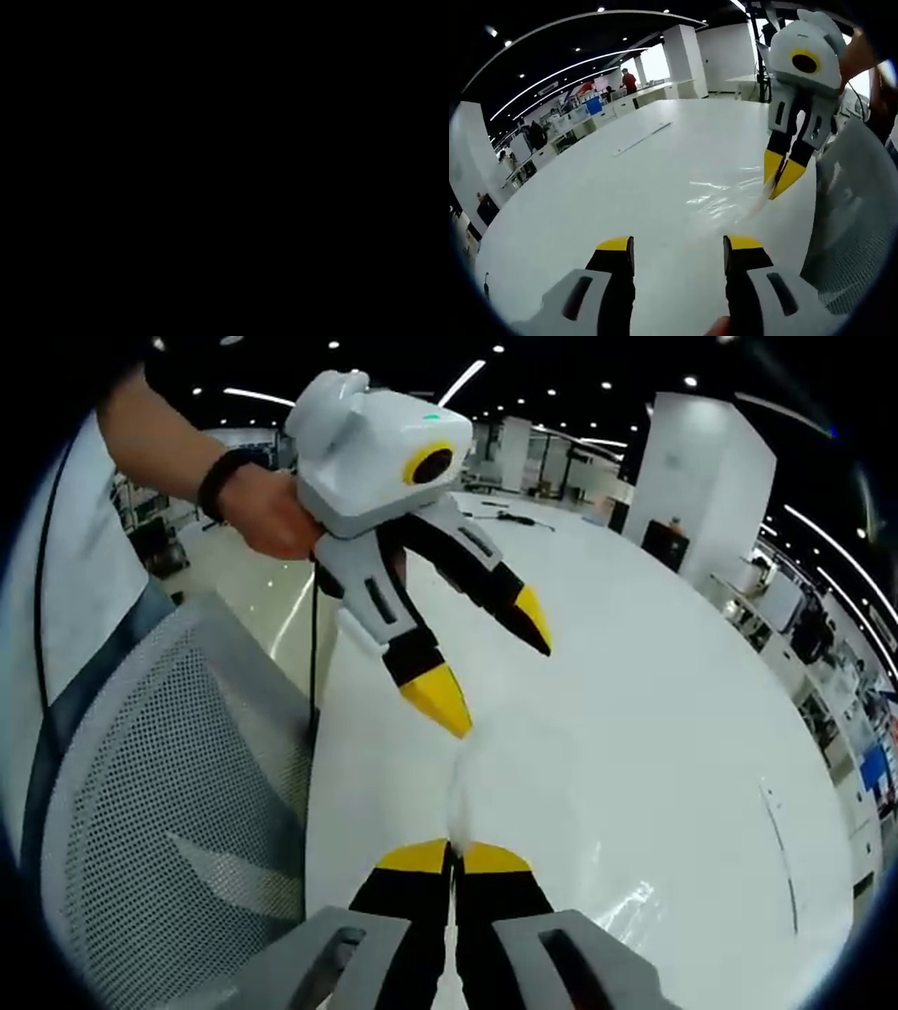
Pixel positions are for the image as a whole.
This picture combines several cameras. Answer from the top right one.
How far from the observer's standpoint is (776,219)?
195mm

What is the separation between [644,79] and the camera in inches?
213.55

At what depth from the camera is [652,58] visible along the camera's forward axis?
453.9 cm

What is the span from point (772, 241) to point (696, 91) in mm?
4476

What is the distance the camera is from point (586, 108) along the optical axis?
1970 mm

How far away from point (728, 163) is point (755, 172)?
0.07 m

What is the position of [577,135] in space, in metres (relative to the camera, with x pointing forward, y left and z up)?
(3.525, 2.869, 0.945)

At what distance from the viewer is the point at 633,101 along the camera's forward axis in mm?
2447

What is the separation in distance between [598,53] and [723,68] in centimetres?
453.9

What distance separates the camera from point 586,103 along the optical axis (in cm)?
192.0

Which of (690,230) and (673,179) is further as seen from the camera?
(673,179)

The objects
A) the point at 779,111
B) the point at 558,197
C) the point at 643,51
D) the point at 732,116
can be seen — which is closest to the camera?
the point at 779,111

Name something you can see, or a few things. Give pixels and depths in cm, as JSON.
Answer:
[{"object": "white worktop", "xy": [589, 203], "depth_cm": 32.4}]

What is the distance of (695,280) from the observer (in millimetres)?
156

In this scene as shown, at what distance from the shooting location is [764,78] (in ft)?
2.25

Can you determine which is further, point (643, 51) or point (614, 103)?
point (643, 51)

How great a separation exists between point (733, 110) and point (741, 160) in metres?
0.41

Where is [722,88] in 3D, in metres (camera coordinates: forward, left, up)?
(4.303, -1.538, 2.671)
